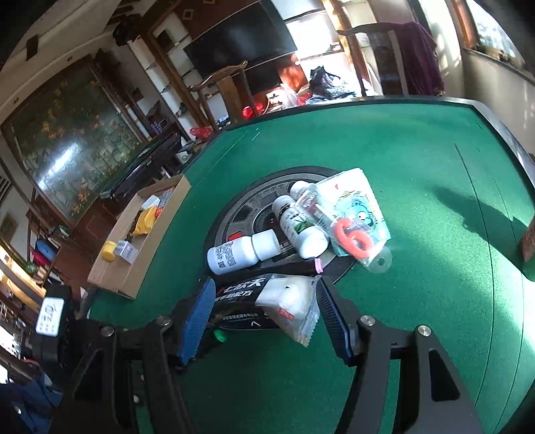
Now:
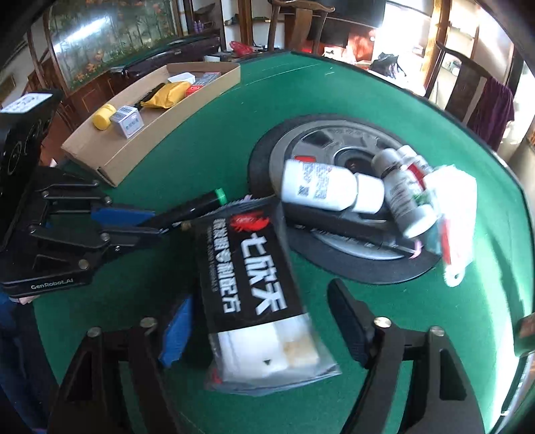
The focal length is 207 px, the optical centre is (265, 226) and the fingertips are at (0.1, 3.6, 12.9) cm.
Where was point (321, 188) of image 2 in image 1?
[229, 258]
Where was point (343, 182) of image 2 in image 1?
[243, 247]
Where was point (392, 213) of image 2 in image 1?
[293, 246]
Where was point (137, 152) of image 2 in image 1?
[140, 272]
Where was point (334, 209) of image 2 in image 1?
[249, 265]
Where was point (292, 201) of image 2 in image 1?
[220, 273]
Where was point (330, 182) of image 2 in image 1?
[233, 252]
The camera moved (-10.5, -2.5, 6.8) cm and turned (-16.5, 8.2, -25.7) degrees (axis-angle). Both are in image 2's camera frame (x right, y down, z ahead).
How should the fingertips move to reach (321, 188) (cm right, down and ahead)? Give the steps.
Match in image 1: (229, 258)
Lens distortion: small
With the camera's turn undone = (229, 258) rotated by (16.5, -8.2, 25.7) degrees = (200, 173)
Parallax in x = 200 - 321 = -121 px
Pixels from centre = 200 - 265 = -65 px
Depth = (focal length · move right - pixels from centre · move ahead) / parallax = (207 · (-10.5) - (-65) · 6.8) / (-121) = (-2173.5 - (-442)) / (-121) = -1731.5 / (-121) = 14.3 cm
Right of the camera ≈ 4.1 cm
Down from the camera ≈ -2.8 cm
From the fingertips = (right, down, depth) - fingertips = (4.1, -2.8, 14.3) - (0.1, 3.6, 12.9) = (4.0, -6.4, 1.4) cm
Would closing now pinch that exact spot? no
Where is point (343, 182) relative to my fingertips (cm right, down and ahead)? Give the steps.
Match in image 1: (243, 247)
Lens distortion: small
With the camera's turn undone = (243, 247) rotated by (16.5, -8.2, 25.7) degrees = (219, 169)
Parallax in x = 219 - 343 = -124 px
Pixels from centre = 219 - 265 = -46 px
Depth = (focal length · move right - pixels from centre · move ahead) / parallax = (207 · (-10.5) - (-46) · 6.8) / (-124) = (-2173.5 - (-312.8)) / (-124) = -1860.7 / (-124) = 15.0 cm
Right of the camera ≈ 6.1 cm
Down from the camera ≈ -3.4 cm
From the fingertips = (right, down, depth) - fingertips = (6.1, -3.4, 15.0) - (0.1, 3.6, 12.9) = (6.0, -7.0, 2.1) cm
Would closing now pinch that exact spot? no
